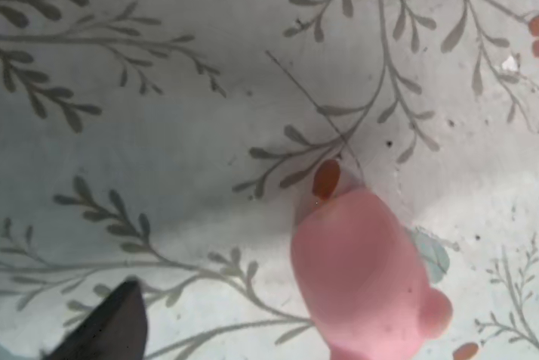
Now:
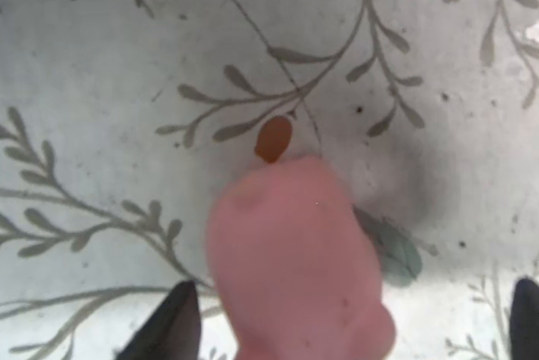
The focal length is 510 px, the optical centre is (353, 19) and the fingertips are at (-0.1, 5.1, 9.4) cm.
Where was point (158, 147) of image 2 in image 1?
[235, 202]
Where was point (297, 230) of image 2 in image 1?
[367, 244]
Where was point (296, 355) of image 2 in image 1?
[380, 342]
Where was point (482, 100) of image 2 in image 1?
[478, 121]
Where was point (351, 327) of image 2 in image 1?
[418, 308]
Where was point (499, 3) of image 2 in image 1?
[481, 47]
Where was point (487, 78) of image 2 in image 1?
[479, 104]
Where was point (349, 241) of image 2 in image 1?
[405, 246]
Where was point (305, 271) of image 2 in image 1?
[379, 270]
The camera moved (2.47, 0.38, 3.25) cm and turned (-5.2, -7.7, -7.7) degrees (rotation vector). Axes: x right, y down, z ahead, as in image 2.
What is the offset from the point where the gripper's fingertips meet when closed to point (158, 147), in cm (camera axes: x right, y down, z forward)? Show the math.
In image 1: (235, 202)
Lens distortion: small
Corrected for the turn = (235, 202) rotated by (5.2, 7.7, 7.7) degrees = (288, 136)
Disparity in x = 288 - 158 = 130 px
Pixels from centre = 288 - 353 = -65 px
Depth = (focal length × move right - pixels from centre × move ahead) / disparity = (510 × 2.47 - (-65) × 3.25) / 130 = (1259.7 - (-211.25)) / 130 = 1470.95 / 130 = 11.3 cm
Right of the camera = (x - centre x) × depth / focal length = (158 - 353) × 11.3 / 510 = -4.3 cm
Down from the camera = (y - centre y) × depth / focal length = (147 - 19) × 11.3 / 510 = 2.8 cm
Offset = (right, down, depth) - fingertips = (-4.3, 2.8, 11.3) - (-0.1, 5.1, 9.4) = (-4.2, -2.3, 1.9) cm
Between the fingers? no
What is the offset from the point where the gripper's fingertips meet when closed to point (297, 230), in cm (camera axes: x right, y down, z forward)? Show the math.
In image 1: (367, 244)
Lens distortion: small
Corrected for the turn = (367, 244) rotated by (5.2, 7.7, 7.7) degrees = (408, 197)
Disparity in x = 408 - 297 = 111 px
Pixels from centre = 408 - 353 = 55 px
Depth = (focal length × move right - pixels from centre × move ahead) / disparity = (510 × 2.47 - 55 × 3.25) / 111 = (1259.7 - 178.75) / 111 = 1080.95 / 111 = 9.7 cm
Right of the camera ≈ -1.1 cm
Down from the camera ≈ 3.8 cm
Offset = (right, down, depth) - fingertips = (-1.1, 3.8, 9.7) - (-0.1, 5.1, 9.4) = (-1.0, -1.3, 0.3) cm
Between the fingers? maybe
